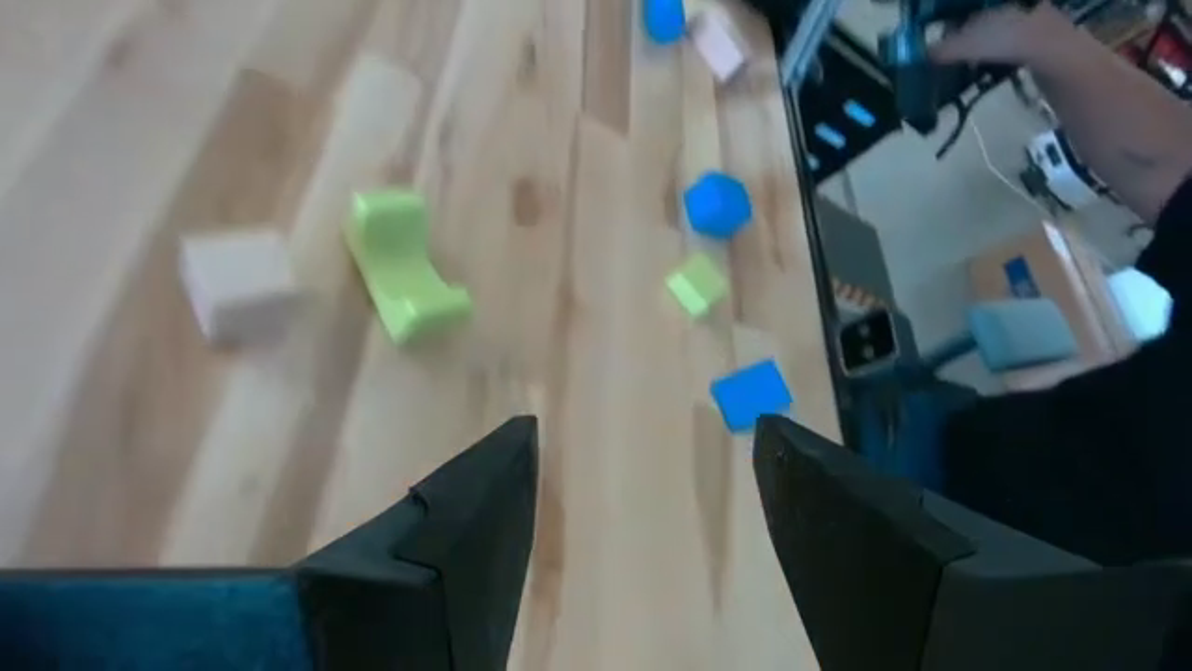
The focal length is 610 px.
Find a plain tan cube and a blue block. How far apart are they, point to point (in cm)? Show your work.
Plain tan cube: at (233, 263), depth: about 23.5 cm
Blue block: at (751, 394), depth: about 35.3 cm
Gap across the image: about 24.0 cm
Depth gap = 35.3 - 23.5 = 11.8 cm
Total distance = sqrt(gap across the image^2 + depth gap^2) = sqrt(24.0^2 + 11.8^2) = 26.7 cm
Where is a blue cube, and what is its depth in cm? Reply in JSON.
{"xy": [660, 30], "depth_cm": 49.2}
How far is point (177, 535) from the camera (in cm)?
19.3
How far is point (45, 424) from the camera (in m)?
0.187
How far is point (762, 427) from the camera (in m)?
0.104
